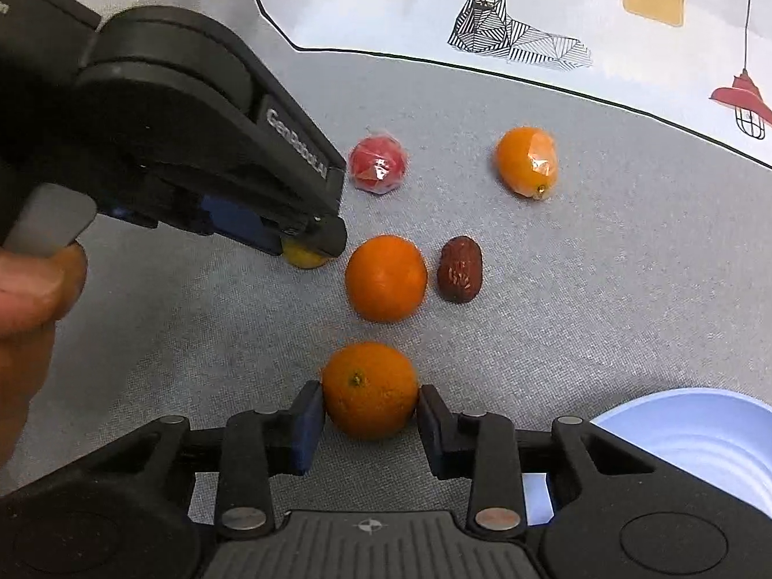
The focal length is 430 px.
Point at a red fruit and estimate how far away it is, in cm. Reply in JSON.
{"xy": [376, 160], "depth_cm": 21.9}
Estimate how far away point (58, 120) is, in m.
0.07
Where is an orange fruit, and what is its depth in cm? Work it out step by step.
Location: (367, 380)
Edges: (365, 342), (376, 439)
Span in the image = √((376 - 365)² + (439 - 342)²) = 98 px
Physical span ≈ 3.4 cm
Distance from the camera = focal length · physical span / span in the image = 430 · 3.4 / 98 = 14.9 cm
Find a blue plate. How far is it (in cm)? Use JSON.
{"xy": [726, 438], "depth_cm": 12.6}
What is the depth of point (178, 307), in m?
0.21
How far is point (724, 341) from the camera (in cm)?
16.1
